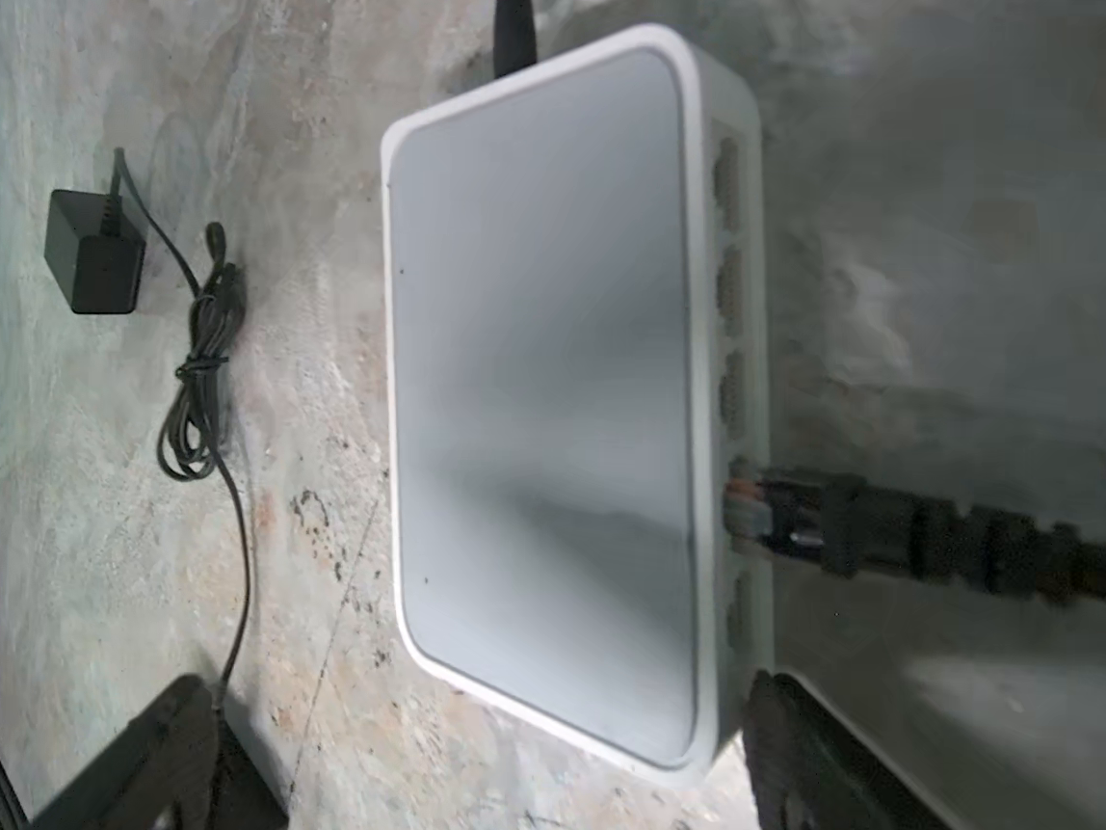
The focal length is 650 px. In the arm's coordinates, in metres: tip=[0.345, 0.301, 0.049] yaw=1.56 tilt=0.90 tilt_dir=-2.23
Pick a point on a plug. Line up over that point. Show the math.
Plug: at (792, 521)
Going straight down, the gripper lands at: (544, 669)
Gap right in the picture ≈ 0.037 m
Gap up in the picture ≈ 0.027 m
Picture right, in the arm's axes = (cos(yaw), sin(yaw)) = (cos(1.56), sin(1.56)) = (0.011, 1.000)
Picture up, in the arm's axes = (-sin(yaw), cos(yaw)) = (-1.000, 0.011)
Move = gap right * picture right + gap up * picture up = 0.037 * (0.011, 1.000) + 0.027 * (-1.000, 0.011) = (-0.027, 0.037) m
Target = tip + move = (0.345, 0.301) + (-0.027, 0.037) = (0.318, 0.338) m
Distance to move = sqrt((-0.027)^2 + 0.037^2) = 0.046 m
Already lined up (within 0.02 m)? 0.046 >= 0.02, so no
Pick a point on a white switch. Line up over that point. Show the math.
White switch: at (547, 390)
Going straight down, the gripper lands at: (544, 669)
Gap right in the picture ≈ 0.003 m
Gap up in the picture ≈ 0.043 m
Picture right, in the arm's axes = (cos(yaw), sin(yaw)) = (cos(1.56), sin(1.56)) = (0.011, 1.000)
Picture up, in the arm's axes = (-sin(yaw), cos(yaw)) = (-1.000, 0.011)
Move = gap right * picture right + gap up * picture up = 0.003 * (0.011, 1.000) + 0.043 * (-1.000, 0.011) = (-0.043, 0.003) m
Target = tip + move = (0.345, 0.301) + (-0.043, 0.003) = (0.302, 0.304) m
Distance to move = sqrt((-0.043)^2 + 0.003^2) = 0.043 m
Already lined up (within 0.02 m)? 0.043 >= 0.02, so no
